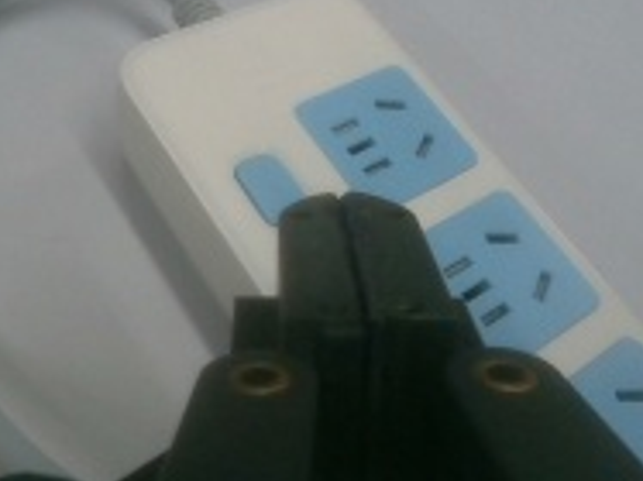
[INFO] the small blue switch at (266, 187) observed depth (centimetres): 16.4
[INFO] 3D distance between the surface at (238, 259) and the small blue switch at (266, 187) (centimetres): 1.8
[INFO] depth to the strip at (235, 121) (centimetres): 17.2
[INFO] depth to the surface at (163, 207) (centimetres): 18.2
